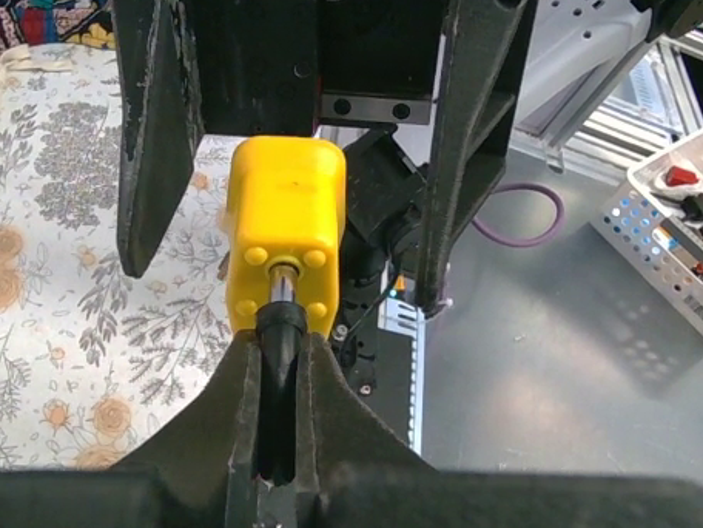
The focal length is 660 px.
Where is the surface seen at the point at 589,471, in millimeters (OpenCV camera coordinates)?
(208, 183, 607)

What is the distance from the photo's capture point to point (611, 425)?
647 millimetres

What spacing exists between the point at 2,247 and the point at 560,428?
50.9 cm

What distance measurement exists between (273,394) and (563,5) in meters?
0.45

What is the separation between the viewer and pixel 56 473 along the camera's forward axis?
0.03 metres

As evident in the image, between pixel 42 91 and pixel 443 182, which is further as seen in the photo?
pixel 42 91

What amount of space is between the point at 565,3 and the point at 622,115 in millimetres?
558

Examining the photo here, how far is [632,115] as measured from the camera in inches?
39.14

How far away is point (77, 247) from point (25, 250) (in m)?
0.04

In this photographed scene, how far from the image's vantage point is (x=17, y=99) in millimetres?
598

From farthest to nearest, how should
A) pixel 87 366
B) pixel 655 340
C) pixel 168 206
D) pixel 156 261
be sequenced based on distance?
pixel 655 340
pixel 156 261
pixel 87 366
pixel 168 206

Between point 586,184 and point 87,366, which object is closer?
point 87,366

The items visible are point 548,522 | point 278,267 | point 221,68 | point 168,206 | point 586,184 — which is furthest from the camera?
point 586,184

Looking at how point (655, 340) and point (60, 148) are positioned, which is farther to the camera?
point (655, 340)

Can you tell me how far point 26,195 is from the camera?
21.45 inches

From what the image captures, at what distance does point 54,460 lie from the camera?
17.28 inches

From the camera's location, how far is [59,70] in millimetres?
638

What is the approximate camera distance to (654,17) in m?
0.47

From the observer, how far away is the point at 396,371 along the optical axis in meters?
0.58

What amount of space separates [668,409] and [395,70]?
594 mm

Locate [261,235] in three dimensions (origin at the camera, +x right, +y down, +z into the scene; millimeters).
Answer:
(-20, -6, 141)

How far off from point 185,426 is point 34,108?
60.7 centimetres

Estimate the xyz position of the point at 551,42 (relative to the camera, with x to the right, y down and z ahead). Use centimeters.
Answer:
(14.1, -15.8, 48.4)
